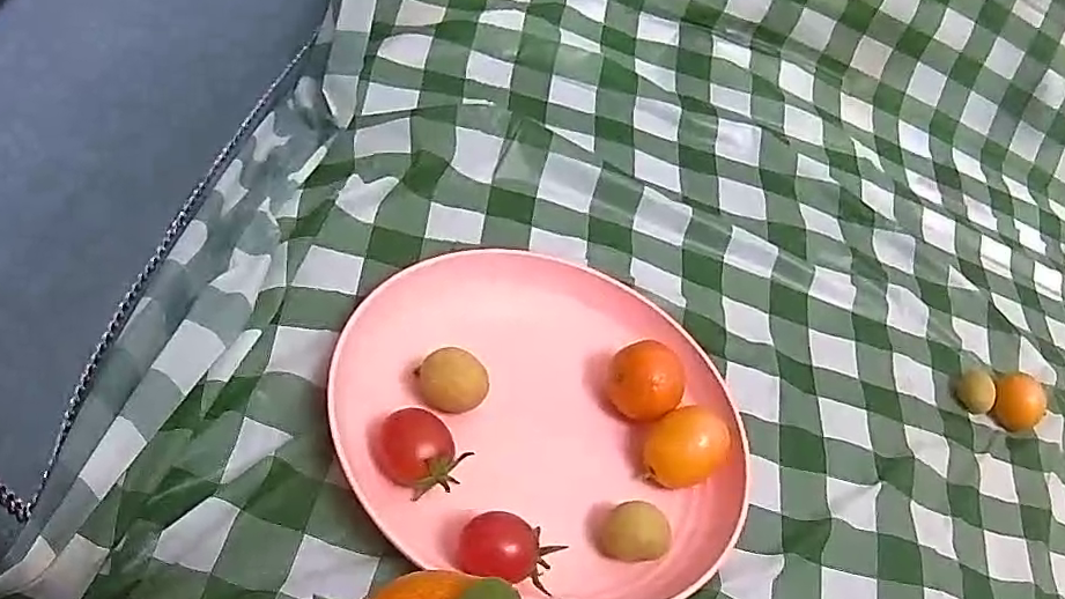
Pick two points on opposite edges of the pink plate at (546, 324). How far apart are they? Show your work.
Real size ≈ 19.8 cm
Edges: (333, 351), (746, 511)
Apparent size = √((746 − 333)² + (511 − 351)²) = 443 px
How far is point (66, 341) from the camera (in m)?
0.295
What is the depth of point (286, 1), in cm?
41.3
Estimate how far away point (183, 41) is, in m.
0.332
